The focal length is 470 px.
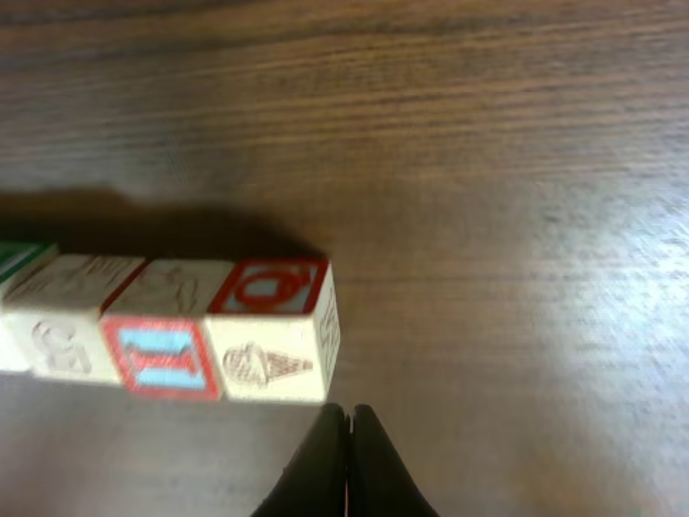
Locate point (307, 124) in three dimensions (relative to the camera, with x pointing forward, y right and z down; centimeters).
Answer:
(12.2, -1.0, -3.5)

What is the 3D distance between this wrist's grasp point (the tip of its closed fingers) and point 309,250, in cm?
6.0

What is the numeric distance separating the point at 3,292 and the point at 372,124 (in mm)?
115

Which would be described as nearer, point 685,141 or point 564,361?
point 685,141

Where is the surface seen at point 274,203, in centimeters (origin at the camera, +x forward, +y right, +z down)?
(13.5, -2.0, -1.6)

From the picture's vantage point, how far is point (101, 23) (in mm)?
115

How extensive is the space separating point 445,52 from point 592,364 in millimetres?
107

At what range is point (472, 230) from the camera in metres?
0.131

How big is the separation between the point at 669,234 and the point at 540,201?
3.6 centimetres

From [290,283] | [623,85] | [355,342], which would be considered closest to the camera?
[623,85]

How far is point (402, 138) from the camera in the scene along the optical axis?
0.120m

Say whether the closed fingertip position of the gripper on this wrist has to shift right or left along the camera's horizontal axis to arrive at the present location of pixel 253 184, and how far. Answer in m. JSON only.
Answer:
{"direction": "left", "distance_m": 0.026}

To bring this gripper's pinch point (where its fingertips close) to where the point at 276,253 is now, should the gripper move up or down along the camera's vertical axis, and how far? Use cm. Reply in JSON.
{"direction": "up", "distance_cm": 3.6}

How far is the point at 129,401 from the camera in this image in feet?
0.623

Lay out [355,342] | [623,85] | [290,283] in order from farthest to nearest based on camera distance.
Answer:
[355,342] → [290,283] → [623,85]

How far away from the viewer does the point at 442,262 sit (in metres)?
0.137

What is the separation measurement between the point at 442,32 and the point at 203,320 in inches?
3.62

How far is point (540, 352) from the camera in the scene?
149mm

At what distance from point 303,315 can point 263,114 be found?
0.053 meters

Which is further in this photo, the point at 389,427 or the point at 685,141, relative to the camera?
the point at 389,427

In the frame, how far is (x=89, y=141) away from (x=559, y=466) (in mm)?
196

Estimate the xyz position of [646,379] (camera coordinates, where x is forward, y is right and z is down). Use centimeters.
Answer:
(14.9, 9.8, 3.9)

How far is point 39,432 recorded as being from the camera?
0.692ft

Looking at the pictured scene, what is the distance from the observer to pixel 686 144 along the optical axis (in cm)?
11.1

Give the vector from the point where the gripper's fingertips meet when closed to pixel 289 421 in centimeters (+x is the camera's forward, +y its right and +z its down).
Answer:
(8.8, -2.2, 2.9)

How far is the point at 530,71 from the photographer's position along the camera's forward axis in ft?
0.353
